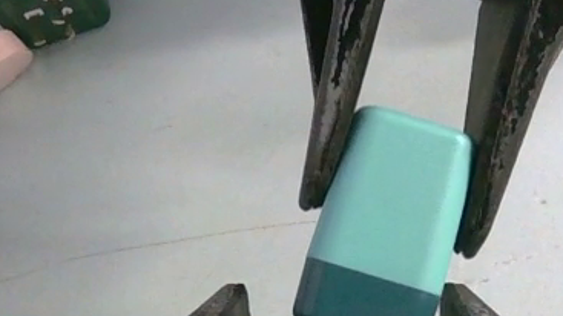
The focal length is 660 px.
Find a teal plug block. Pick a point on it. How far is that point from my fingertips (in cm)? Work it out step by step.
Where the fingertips would meet: at (343, 296), depth ≈ 14.9 cm
Teal plug block: at (379, 258), depth ≈ 12.1 cm
Forward = object depth - fingertip depth = 12.1 - 14.9 = -2.8 cm
Right of the fingertips ≈ 0.7 cm
Down from the fingertips ≈ -1.0 cm
Total distance = sqrt(forward^2 + right^2 + down^2) = sqrt((-2.8)^2 + 0.7^2 + (-1.0)^2) = 3.1 cm
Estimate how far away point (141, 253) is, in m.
0.336
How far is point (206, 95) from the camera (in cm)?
36.8
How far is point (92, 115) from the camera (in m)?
0.367
